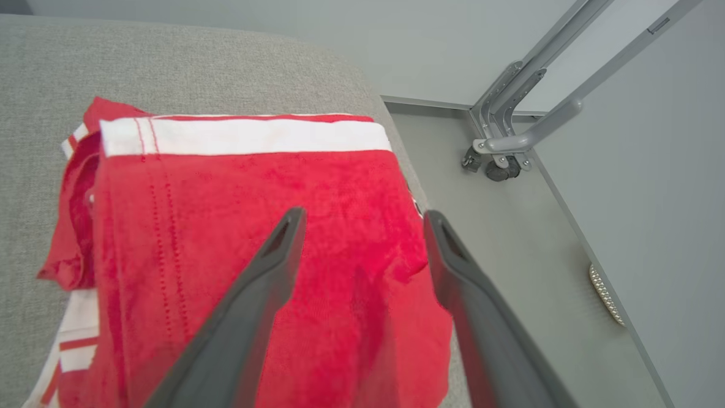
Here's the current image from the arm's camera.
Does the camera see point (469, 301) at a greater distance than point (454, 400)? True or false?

False.

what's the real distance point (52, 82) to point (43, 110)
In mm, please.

24

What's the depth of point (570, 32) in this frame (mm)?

645

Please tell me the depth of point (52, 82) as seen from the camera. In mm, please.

178

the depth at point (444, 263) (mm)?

80

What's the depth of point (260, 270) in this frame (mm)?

78

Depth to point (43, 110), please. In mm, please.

167

